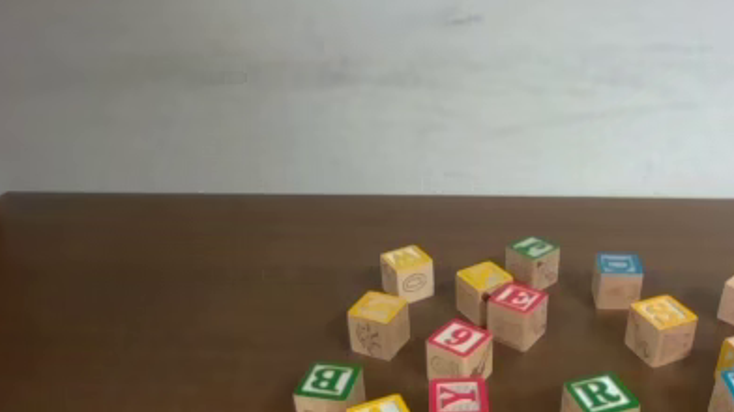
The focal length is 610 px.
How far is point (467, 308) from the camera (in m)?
0.430
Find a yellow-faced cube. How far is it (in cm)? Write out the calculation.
Location: (379, 313)
Endpoints: (379, 293), (379, 358)
Span in pixels = 358 - 293 = 65 px
Physical span ≈ 4.3 cm
Depth = focal length · physical span / span in pixels = 610 · 4.3 / 65 = 40.4 cm
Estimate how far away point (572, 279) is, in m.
0.476
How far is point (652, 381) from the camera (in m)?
0.371
